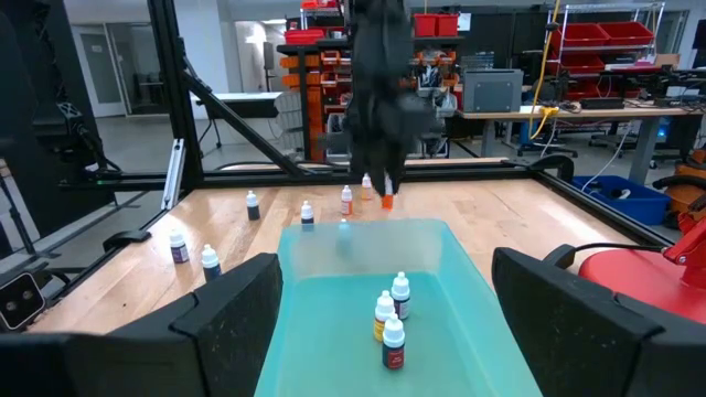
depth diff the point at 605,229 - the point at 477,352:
20.3 centimetres
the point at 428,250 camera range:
41.6 centimetres
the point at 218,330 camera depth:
6.6 centimetres
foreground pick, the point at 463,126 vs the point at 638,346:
The point at 638,346
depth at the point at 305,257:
41.2 centimetres
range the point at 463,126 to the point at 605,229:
207.3 centimetres
